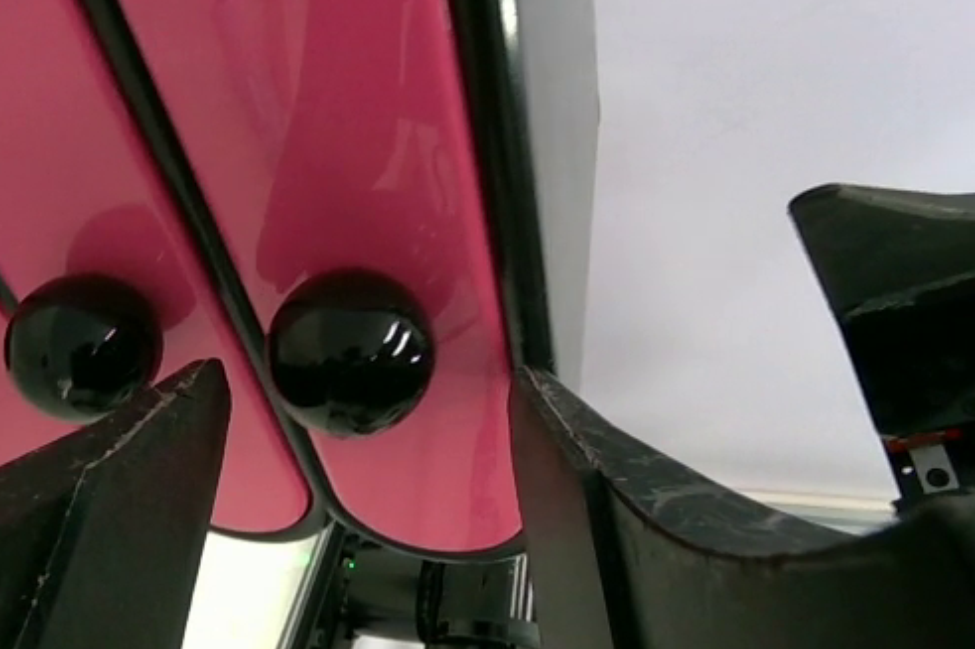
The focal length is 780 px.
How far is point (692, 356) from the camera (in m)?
0.720
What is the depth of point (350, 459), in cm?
18.6
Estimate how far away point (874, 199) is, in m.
0.206
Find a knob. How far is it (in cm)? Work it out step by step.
Position in the image: (348, 340)
Edges: (351, 272), (351, 435)
Size in pixels = 435 - 272 = 163 px
True size ≈ 2.8 cm
Distance from the camera = focal length × true size / size in pixels = 780 × 2.8 / 163 = 13.4 cm
